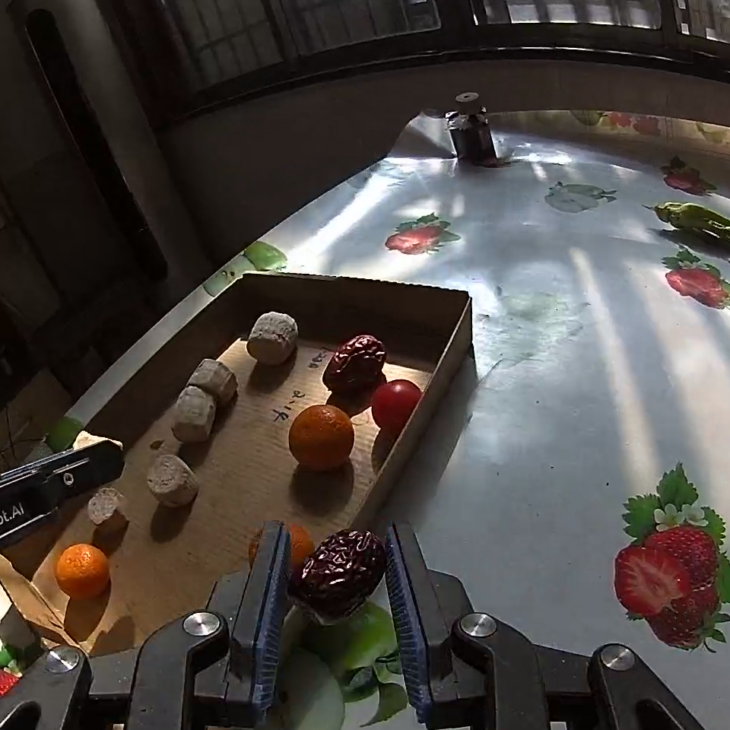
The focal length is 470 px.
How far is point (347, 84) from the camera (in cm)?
120.4
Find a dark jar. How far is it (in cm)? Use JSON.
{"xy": [472, 131], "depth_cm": 53.0}
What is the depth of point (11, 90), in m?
1.185
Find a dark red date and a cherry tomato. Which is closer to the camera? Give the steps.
Dark red date: at (337, 570), depth ≈ 10.9 cm
Cherry tomato: at (396, 404), depth ≈ 25.0 cm
Depths: 10.9 < 25.0
Answer: dark red date
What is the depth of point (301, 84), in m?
1.279
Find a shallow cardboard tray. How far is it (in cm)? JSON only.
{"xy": [445, 360], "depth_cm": 25.4}
